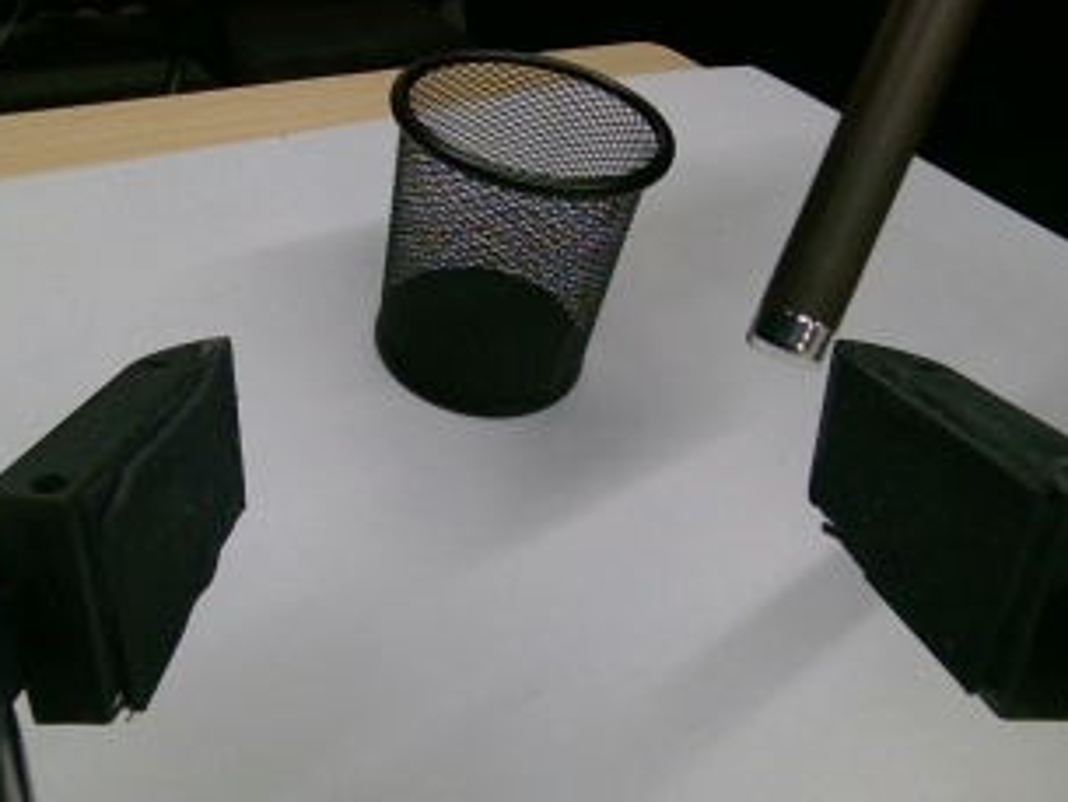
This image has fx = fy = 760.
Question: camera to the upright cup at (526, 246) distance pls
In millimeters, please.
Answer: 227 millimeters

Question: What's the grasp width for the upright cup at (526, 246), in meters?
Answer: 0.075 meters

